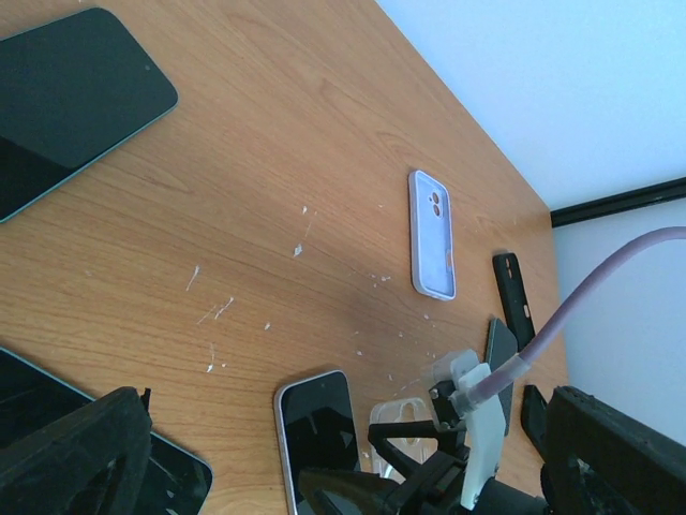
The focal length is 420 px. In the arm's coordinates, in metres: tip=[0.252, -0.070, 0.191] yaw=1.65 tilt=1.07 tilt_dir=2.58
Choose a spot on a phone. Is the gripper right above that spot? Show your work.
Phone: at (81, 86)
Where the gripper would land: (81, 409)
Gap right in the image ≈ -0.037 m
Gap up in the image ≈ 0.174 m
Image right, in the arm's axes = (cos(yaw), sin(yaw)) = (cos(1.65), sin(1.65)) = (-0.079, 0.997)
Image up, in the arm's axes = (-sin(yaw), cos(yaw)) = (-0.997, -0.079)
Move = gap right * image right + gap up * image up = -0.037 * (-0.079, 0.997) + 0.174 * (-0.997, -0.079) = (-0.171, -0.051) m
Target = tip + move = (0.252, -0.070) + (-0.171, -0.051) = (0.081, -0.121) m
Length of the move = sqrt((-0.171)^2 + (-0.051)^2) = 0.178 m
Lined up (within 0.02 m)? 0.178 >= 0.02, so no
